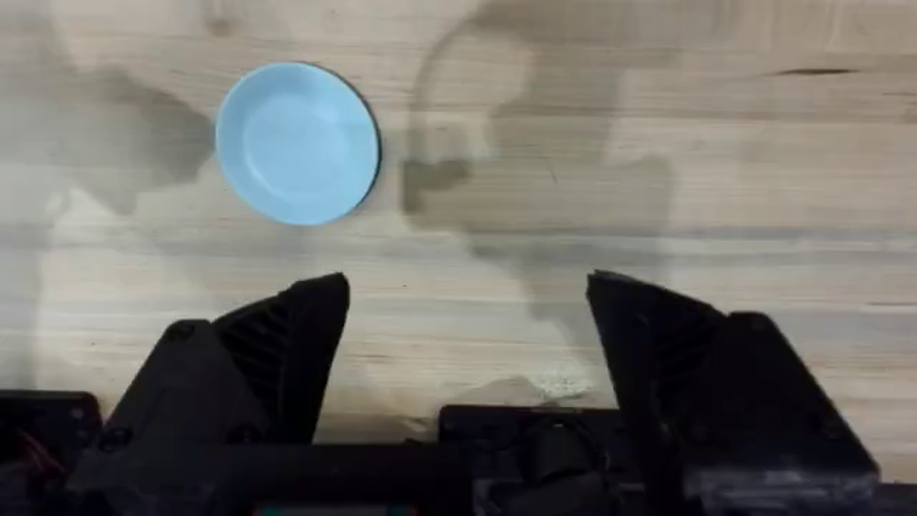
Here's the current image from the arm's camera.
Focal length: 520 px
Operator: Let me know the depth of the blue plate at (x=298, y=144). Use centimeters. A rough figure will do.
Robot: About 37 centimeters.
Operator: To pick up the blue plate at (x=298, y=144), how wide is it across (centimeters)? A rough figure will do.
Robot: About 12 centimeters across.
